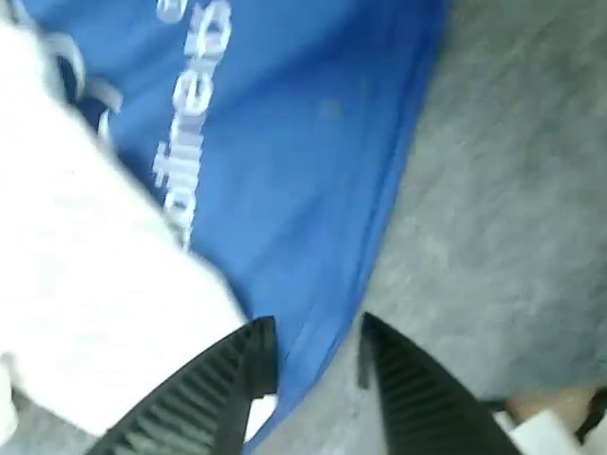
How far apart are the point at (439, 345) and the blue shirt at pixel (308, 121) in real space, point to point? Give it in cm. 11.4 centimetres.
Camera-to-point at (539, 400) range? Give it in cm. 23.5 centimetres.
What's the range from the camera to the blue shirt at pixel (308, 121)? Give it in cm. 20.0 centimetres.
Give me the direct distance from the point at (399, 326) to the point at (458, 43). Give it in cm. 11.8 centimetres.
camera to the point at (518, 341) distance pls
Give it in cm. 22.2 centimetres.
depth from camera for the point at (399, 326)
Give it in cm. 22.5 centimetres.
